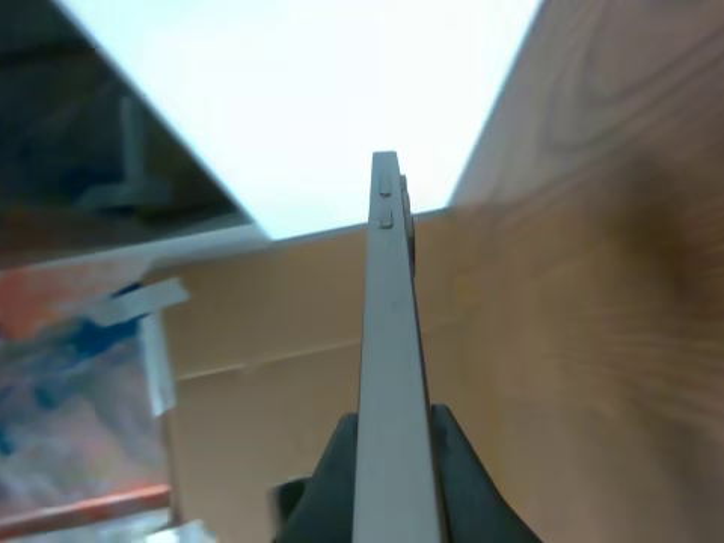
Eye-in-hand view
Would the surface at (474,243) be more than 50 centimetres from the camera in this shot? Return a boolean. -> true
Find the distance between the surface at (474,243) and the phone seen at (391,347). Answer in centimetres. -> 72.9
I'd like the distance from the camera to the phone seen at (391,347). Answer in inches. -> 3.5
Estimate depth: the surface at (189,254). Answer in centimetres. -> 97.4
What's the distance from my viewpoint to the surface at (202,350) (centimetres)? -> 93.6
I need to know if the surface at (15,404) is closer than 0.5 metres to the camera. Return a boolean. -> false
